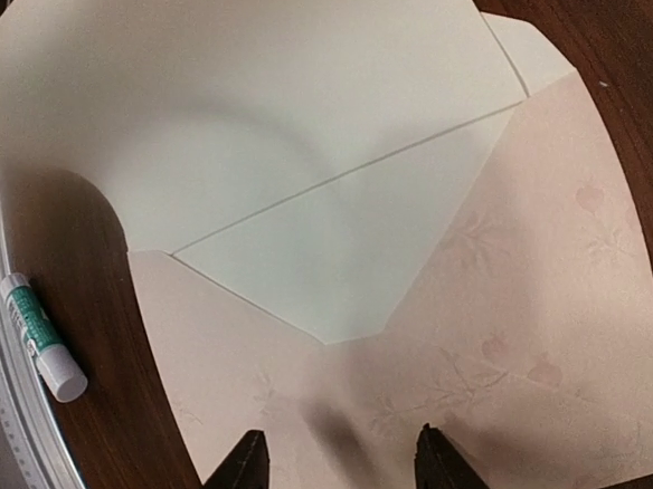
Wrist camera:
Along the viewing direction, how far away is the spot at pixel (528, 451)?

3 inches.

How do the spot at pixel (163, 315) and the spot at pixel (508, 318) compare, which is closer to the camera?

The spot at pixel (508, 318).

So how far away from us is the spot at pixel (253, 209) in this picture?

4 inches.

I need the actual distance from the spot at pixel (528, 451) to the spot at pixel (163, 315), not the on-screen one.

5 inches.

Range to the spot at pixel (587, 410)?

3 inches.

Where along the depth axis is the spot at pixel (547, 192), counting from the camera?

3 inches.

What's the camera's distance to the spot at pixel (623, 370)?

3 inches.

